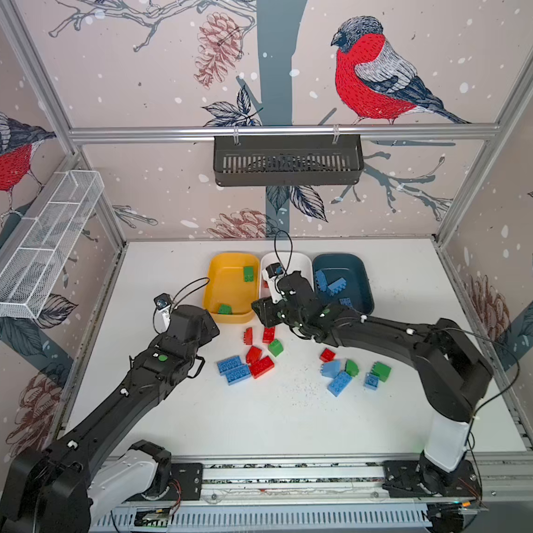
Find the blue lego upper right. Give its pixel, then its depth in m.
(322, 280), 1.072 m
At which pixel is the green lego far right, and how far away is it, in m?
(377, 368), 0.895 m
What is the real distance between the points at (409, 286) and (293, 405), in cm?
54.7
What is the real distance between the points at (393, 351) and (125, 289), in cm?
86.2
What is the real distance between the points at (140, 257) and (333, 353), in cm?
74.2
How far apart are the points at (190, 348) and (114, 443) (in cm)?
21.2
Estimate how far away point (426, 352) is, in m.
0.491
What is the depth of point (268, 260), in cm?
109.6
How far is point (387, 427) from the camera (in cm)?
82.3
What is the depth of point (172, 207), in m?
1.174
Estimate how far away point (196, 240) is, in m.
1.273
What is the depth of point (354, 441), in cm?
81.5
